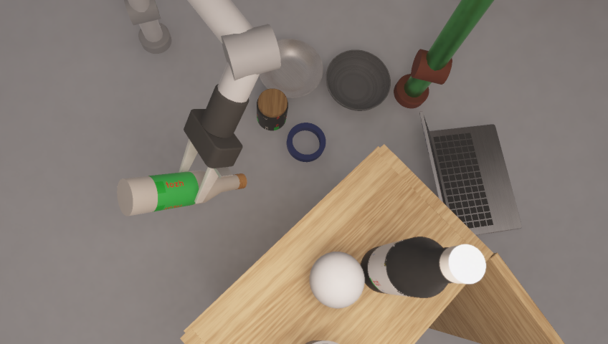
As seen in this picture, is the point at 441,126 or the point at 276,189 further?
the point at 441,126

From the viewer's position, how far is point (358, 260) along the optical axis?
1.794ft

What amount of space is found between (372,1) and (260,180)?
65.6cm

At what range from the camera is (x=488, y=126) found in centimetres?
119.2

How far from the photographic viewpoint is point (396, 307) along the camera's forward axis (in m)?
0.537

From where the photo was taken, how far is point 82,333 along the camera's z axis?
96.5cm

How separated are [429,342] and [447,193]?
386 millimetres

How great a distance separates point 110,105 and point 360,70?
69.2 cm

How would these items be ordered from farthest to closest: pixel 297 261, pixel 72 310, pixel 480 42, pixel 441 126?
pixel 480 42 > pixel 441 126 > pixel 72 310 > pixel 297 261

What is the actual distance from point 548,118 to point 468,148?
28.4 cm

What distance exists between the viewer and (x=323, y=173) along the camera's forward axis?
3.672 ft

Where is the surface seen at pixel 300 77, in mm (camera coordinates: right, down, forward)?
(-9, -268, 1178)

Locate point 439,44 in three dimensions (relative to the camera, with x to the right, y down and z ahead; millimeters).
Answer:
(310, -290, 950)

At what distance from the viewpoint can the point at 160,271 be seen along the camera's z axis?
1016 mm

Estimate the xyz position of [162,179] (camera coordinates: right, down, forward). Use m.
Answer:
(-0.232, 0.012, 0.682)

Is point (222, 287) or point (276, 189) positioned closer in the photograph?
point (222, 287)

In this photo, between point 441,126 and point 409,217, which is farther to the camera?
point 441,126

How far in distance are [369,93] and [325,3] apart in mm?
312

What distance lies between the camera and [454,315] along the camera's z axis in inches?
31.76

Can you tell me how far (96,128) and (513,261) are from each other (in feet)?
3.788

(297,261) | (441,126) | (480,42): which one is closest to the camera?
(297,261)

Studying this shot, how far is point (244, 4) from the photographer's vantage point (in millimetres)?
1220

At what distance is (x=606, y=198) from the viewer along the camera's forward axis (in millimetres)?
1189
